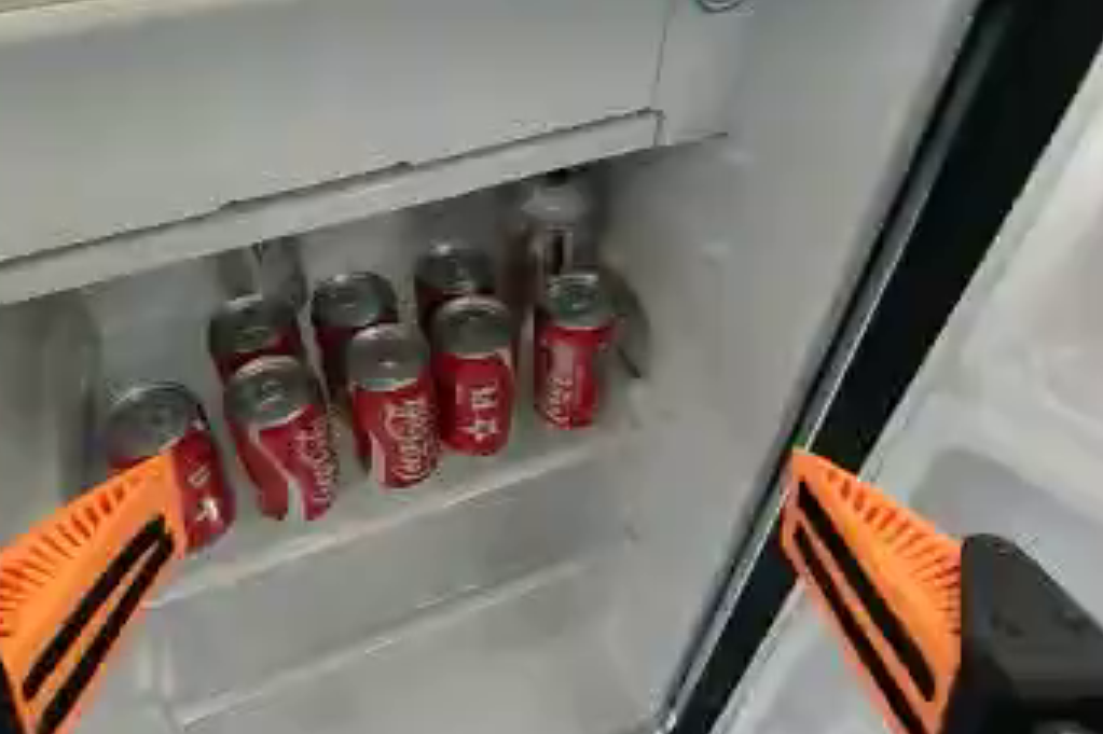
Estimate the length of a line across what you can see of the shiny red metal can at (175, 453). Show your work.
Real size ≈ 9.9 cm
Endpoints: (120, 396), (232, 513)
Size in the image = sqrt((232 - 120)^2 + (513 - 396)^2) = 162 px
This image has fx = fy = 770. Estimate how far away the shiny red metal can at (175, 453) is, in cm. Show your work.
Distance = focal length * real size / size in the image = 770 * 9.9 / 162 = 47.1 cm
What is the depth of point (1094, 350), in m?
0.271
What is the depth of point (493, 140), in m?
0.349
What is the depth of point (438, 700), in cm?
75.4
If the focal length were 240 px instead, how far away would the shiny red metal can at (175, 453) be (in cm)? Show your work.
Distance = focal length * real size / size in the image = 240 * 9.9 / 162 = 14.7 cm
